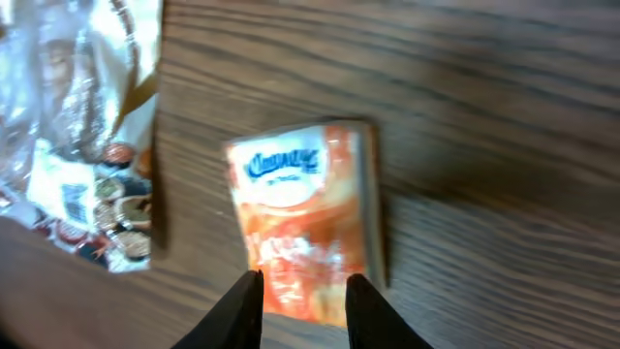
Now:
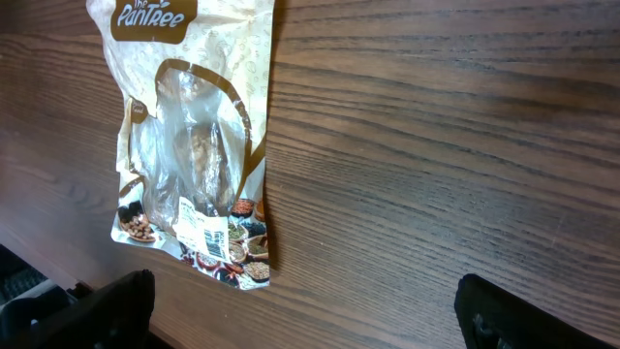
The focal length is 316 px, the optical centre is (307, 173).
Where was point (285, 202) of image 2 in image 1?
[178, 156]
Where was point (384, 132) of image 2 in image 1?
[299, 57]
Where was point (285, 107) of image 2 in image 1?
[184, 24]
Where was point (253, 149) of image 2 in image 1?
[140, 80]
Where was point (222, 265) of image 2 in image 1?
[89, 238]
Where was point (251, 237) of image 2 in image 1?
[126, 196]
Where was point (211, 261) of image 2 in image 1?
[75, 233]
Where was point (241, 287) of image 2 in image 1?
[111, 269]
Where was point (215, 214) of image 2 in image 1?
[76, 159]
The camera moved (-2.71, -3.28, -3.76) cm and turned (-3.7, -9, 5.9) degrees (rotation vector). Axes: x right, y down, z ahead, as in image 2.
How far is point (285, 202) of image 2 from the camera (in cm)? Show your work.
Match in image 1: (178, 156)
Lens distortion: small
Without the rotation = (178, 156) rotated by (3.7, 9, -5.9) degrees = (230, 147)
Disparity in x = 230 - 285 = -55 px
Pixels from centre = 230 - 307 = -77 px
Depth = (focal length * move right - pixels from centre * move ahead) / disparity = (316 * (-2.71) - (-77) * (-3.76)) / (-55) = (-856.36 - 289.52) / (-55) = -1145.88 / (-55) = 20.8 cm
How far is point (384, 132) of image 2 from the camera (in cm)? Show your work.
Match in image 1: (299, 57)
Lens distortion: small
Without the rotation = (299, 57) rotated by (3.7, 9, -5.9) degrees = (336, 31)
Disparity in y = 31 - 132 = -101 px
Pixels from centre = 31 - 173 = -142 px
Depth = (focal length * move down - pixels from centre * move ahead) / disparity = (316 * (-3.28) - (-142) * (-3.76)) / (-101) = (-1036.48 - 533.92) / (-101) = -1570.4 / (-101) = 15.5 cm
